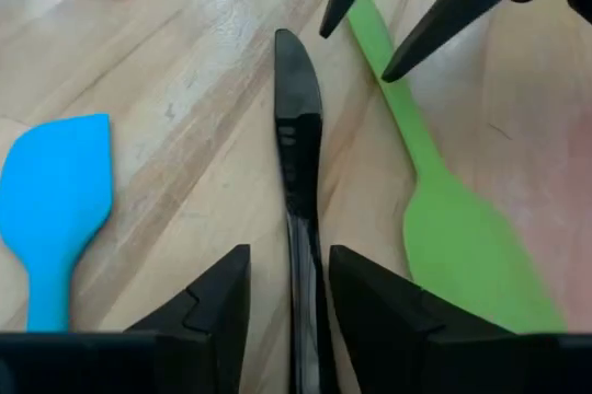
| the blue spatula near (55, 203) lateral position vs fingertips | 74 millimetres left |
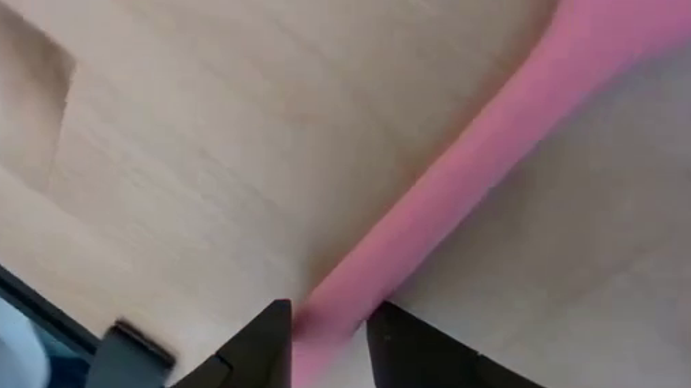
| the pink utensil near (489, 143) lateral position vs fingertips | 23 millimetres right |
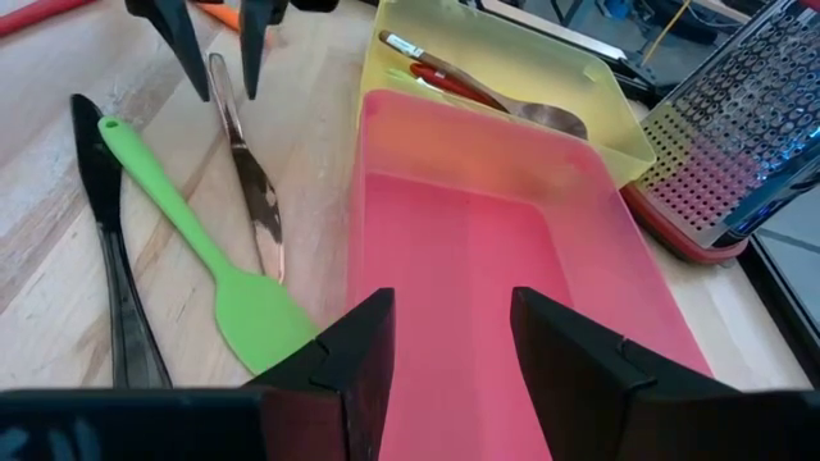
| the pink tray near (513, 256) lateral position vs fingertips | 66 millimetres right |
